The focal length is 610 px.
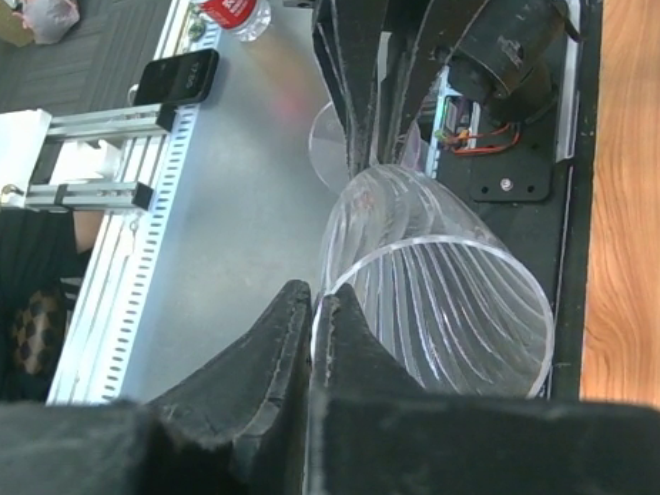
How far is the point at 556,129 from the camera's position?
0.519 m

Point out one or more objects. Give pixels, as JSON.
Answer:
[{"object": "open bowl", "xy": [451, 298]}]

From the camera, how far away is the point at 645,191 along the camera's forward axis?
47.2cm

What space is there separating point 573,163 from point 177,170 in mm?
480

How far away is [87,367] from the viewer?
747 millimetres

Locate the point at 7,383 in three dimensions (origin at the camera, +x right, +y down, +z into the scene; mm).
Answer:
(-554, 232, 1059)

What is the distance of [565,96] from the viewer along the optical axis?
52.7 cm

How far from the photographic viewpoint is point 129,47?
255.2 centimetres

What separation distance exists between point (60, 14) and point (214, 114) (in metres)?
2.537

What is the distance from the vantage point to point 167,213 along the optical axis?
0.757m

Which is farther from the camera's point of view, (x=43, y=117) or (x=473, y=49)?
(x=43, y=117)

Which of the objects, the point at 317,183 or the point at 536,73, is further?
the point at 317,183

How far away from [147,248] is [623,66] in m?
0.558

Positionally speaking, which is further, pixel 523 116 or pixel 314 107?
pixel 314 107

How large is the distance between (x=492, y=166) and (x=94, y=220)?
739 millimetres

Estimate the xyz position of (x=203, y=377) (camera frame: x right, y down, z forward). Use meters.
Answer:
(-0.018, 0.019, 0.090)

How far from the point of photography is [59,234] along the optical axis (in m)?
1.083

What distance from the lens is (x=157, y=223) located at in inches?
30.04
